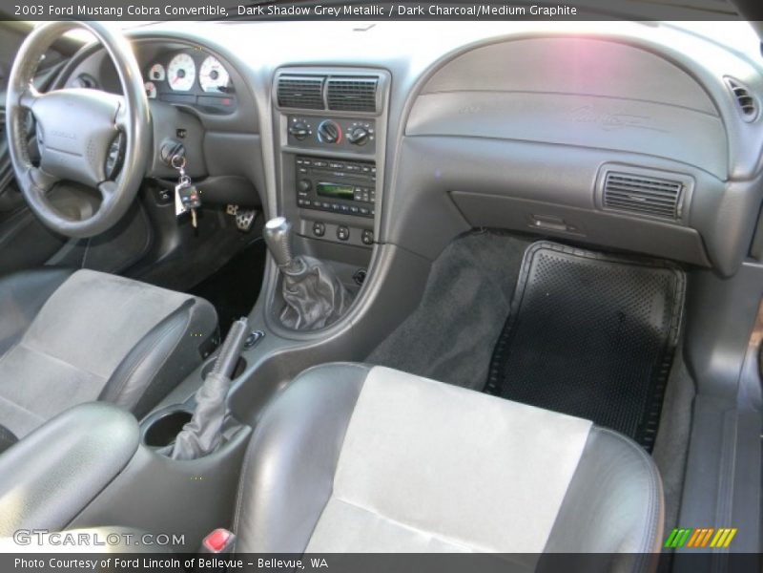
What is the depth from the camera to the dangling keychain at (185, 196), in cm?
198.0
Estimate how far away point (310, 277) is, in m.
2.131
